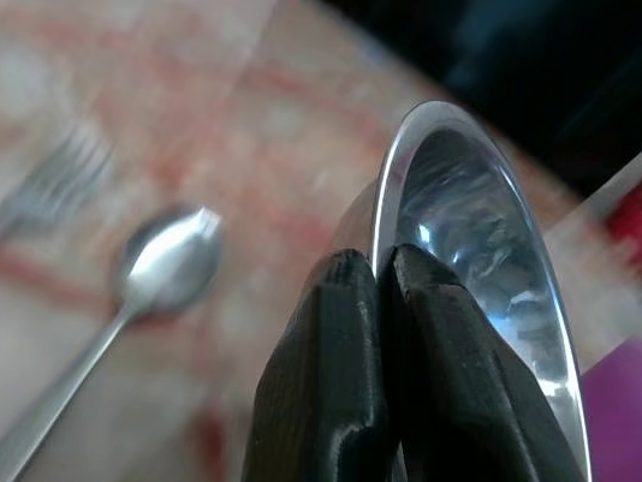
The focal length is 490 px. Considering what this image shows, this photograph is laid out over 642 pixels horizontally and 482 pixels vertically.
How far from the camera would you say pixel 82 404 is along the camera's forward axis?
15.8 cm

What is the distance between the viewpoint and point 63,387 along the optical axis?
0.520 feet

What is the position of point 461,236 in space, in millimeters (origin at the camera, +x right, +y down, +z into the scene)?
(56, -2, 193)

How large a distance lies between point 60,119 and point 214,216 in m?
0.09

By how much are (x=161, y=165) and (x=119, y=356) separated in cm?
12.1

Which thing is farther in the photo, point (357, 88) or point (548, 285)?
point (357, 88)

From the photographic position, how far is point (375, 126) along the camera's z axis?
500 mm

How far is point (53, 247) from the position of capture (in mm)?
193

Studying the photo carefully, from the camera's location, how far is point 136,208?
0.23 m

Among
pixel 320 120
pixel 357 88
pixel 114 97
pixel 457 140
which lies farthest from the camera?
pixel 357 88

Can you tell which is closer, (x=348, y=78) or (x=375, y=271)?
(x=375, y=271)

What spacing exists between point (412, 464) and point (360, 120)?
0.45m

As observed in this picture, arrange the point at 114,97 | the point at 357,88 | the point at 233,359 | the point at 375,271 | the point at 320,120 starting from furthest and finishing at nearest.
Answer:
the point at 357,88 > the point at 320,120 > the point at 114,97 > the point at 233,359 > the point at 375,271

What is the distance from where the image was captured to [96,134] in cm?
25.3

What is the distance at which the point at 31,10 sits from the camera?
30.2cm

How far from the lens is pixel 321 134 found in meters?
0.41

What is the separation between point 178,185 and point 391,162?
0.578 ft

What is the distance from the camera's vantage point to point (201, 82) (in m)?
0.36

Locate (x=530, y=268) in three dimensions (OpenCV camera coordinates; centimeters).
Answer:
(8.9, 1.2, 20.4)

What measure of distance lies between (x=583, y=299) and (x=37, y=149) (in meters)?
0.50

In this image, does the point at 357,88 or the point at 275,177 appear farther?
the point at 357,88

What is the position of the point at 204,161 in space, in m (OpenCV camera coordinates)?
(-0.068, -0.047, 0.290)
